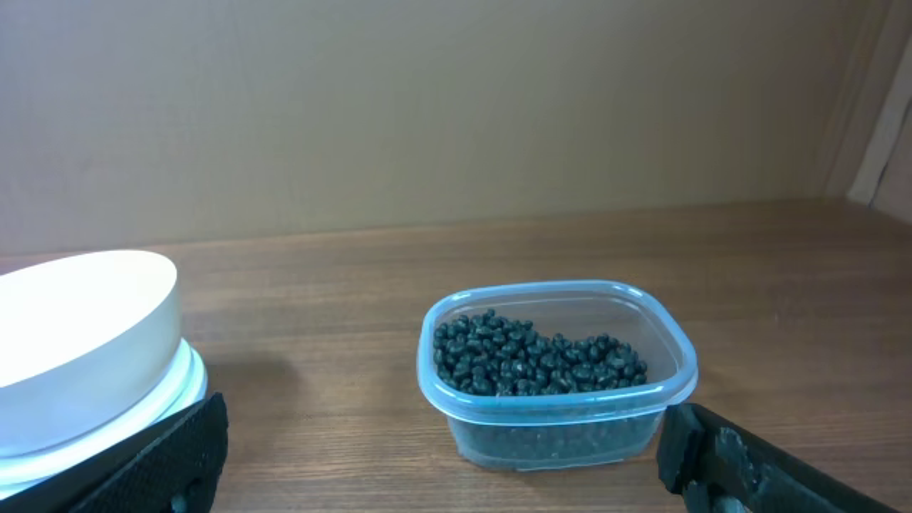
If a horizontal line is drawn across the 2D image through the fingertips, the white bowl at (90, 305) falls above it.
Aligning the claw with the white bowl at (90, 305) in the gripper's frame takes 29 centimeters left and 12 centimeters down.
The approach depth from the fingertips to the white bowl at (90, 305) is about 24 centimeters.
